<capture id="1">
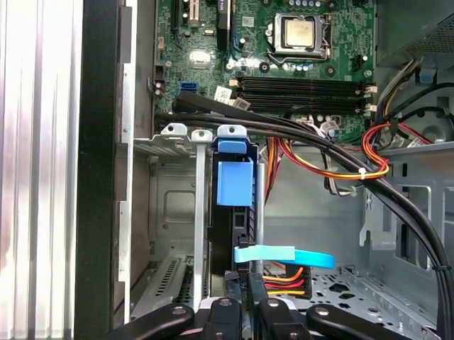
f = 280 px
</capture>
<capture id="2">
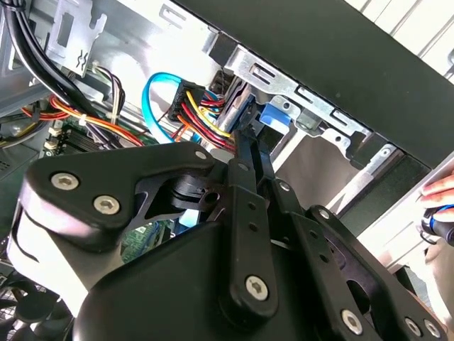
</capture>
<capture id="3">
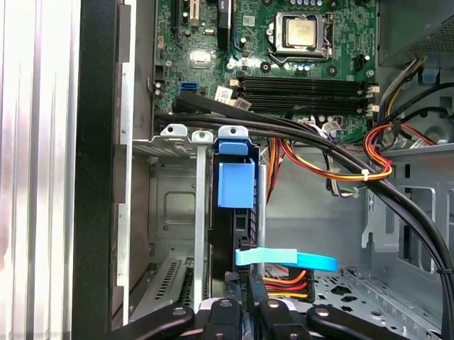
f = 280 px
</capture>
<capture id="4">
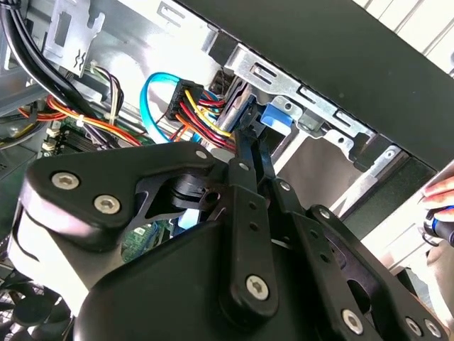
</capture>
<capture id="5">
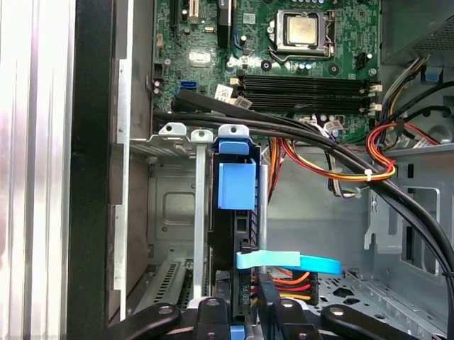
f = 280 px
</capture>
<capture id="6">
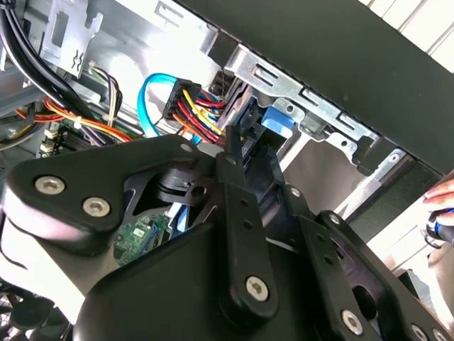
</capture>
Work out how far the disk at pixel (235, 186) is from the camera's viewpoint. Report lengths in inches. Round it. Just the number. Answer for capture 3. 6
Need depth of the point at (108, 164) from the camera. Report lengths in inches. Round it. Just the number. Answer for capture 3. 6
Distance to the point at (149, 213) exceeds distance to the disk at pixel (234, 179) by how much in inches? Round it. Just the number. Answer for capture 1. 6
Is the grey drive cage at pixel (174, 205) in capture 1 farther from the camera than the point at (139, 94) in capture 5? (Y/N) Y.
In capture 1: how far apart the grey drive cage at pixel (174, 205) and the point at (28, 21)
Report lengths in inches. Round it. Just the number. 10
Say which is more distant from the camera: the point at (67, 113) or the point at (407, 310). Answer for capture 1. point at (67, 113)
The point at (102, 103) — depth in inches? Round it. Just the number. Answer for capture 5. 5
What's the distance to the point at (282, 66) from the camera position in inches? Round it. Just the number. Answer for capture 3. 12
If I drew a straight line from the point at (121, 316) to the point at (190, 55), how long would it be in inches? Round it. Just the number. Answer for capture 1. 10
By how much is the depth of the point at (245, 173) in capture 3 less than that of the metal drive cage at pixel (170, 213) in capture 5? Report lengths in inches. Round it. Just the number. 6
